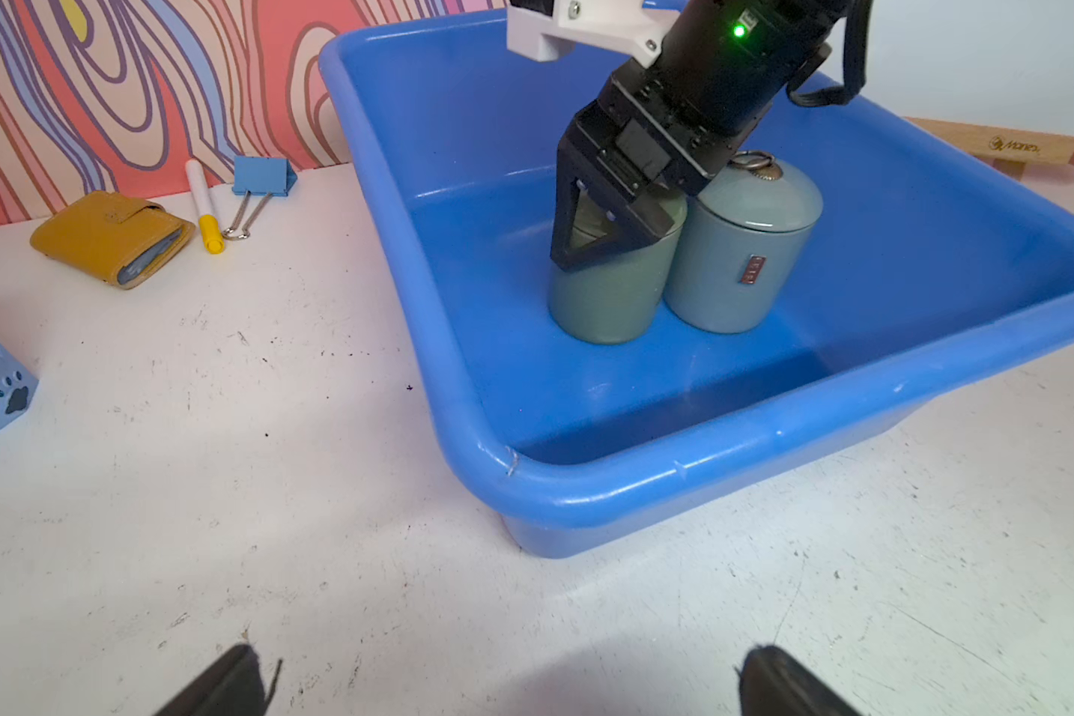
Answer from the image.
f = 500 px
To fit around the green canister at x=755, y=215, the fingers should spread 7.2 cm.
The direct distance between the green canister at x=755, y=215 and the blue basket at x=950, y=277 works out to 10.5 cm.
